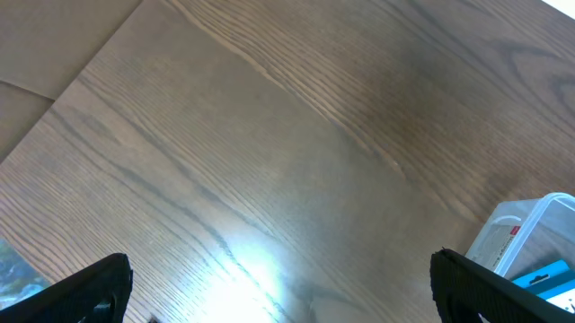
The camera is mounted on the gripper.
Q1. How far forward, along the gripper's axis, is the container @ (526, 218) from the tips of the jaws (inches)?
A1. 7.6 inches

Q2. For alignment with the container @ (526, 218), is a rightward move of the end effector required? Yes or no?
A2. yes

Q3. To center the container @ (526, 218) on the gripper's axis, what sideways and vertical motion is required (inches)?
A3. 10.4 inches right, 5.0 inches down

